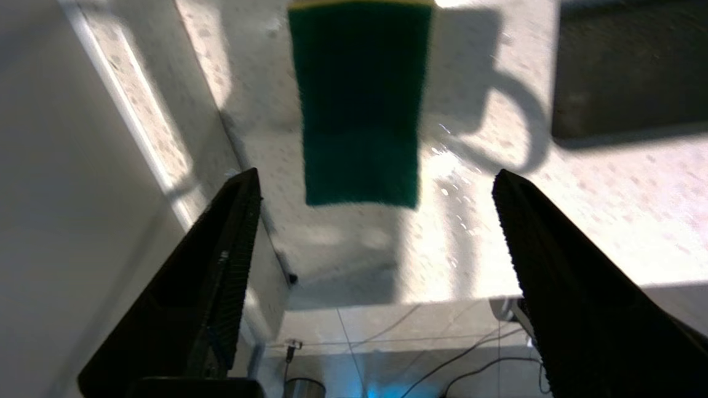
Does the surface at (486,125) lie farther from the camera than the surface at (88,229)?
yes
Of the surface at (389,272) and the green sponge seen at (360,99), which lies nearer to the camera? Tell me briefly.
Going with the green sponge seen at (360,99).
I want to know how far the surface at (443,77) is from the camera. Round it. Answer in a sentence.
It's about 19 cm away.
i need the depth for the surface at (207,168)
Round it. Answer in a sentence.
I'd estimate 19 cm.
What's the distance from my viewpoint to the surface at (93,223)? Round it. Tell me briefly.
14 cm.
